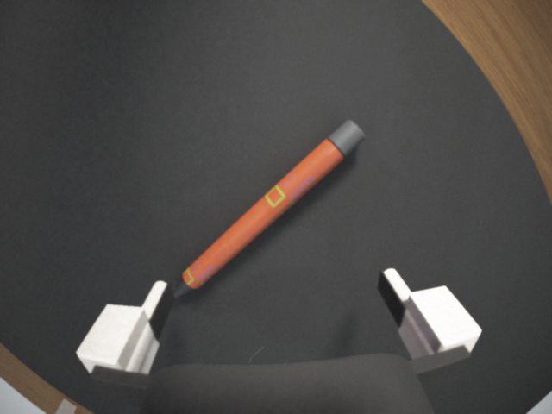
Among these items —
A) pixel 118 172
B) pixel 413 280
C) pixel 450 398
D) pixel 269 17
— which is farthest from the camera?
pixel 450 398

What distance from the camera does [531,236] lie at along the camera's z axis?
15.7cm

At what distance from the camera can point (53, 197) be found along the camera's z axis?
13.9 centimetres

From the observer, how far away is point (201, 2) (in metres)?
0.107

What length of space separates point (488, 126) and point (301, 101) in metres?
0.120

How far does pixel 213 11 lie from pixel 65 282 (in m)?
0.210

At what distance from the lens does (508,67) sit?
855mm

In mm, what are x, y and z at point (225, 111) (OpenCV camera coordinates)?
(-25, -47, 127)

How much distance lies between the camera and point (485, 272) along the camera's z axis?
16.5 centimetres

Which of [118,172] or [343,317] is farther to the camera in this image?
[343,317]

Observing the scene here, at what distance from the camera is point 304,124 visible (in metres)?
0.130

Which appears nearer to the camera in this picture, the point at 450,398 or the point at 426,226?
the point at 426,226

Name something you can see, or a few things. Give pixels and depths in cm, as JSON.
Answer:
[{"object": "marker", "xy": [272, 205], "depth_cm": 13.1}]

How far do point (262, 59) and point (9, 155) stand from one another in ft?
0.624

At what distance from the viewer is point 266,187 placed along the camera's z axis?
14.0cm

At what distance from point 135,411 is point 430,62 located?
0.414 meters

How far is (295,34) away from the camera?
0.115 meters

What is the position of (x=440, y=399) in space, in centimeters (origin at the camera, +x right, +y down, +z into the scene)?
(19.7, 23.2, 22.8)
